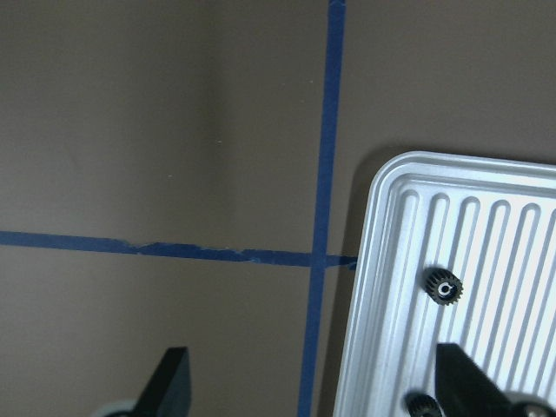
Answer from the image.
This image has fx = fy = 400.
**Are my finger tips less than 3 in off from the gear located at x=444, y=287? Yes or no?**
No

